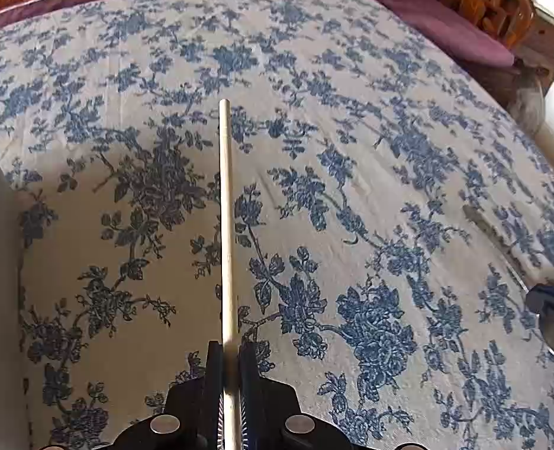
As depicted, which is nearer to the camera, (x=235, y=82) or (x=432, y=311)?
(x=432, y=311)

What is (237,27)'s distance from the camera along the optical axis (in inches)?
16.53

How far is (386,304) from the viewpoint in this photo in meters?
0.219

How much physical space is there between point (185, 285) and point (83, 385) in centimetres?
8.3

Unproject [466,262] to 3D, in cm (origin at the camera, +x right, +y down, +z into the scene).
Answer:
(14.6, 2.4, 25.1)

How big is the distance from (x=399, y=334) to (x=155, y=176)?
196 millimetres

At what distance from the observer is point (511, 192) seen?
31.6 centimetres

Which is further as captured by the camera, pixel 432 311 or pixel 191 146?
pixel 191 146

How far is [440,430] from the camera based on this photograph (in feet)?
0.572

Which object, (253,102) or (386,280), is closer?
(386,280)

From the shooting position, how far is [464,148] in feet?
1.109

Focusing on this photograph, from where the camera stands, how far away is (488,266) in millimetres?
252

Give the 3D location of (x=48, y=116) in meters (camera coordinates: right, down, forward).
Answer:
(-0.206, -0.107, 0.278)

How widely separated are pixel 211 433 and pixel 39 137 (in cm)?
29.9

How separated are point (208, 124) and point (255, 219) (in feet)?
0.345

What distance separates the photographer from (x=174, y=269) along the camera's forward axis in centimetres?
21.0

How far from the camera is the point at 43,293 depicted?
18.5 centimetres

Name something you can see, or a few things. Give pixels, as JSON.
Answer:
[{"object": "pale wooden chopstick", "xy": [225, 227]}]
